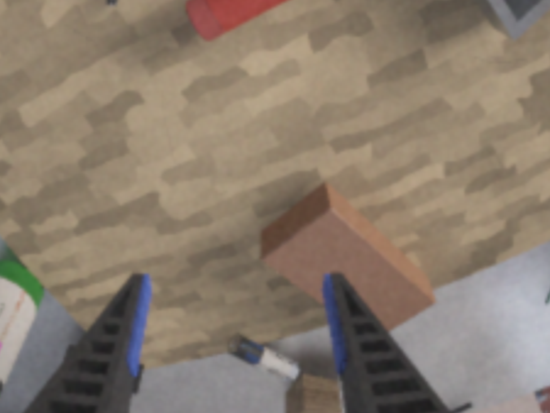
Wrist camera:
[INFO] farther item, the block near (348,248) vs the battery near (262,358): The battery.
[INFO] viewer distance to the point at (443,37): 7.0 inches.
[INFO] the point at (275,155) depth from viewpoint: 8.2 inches.
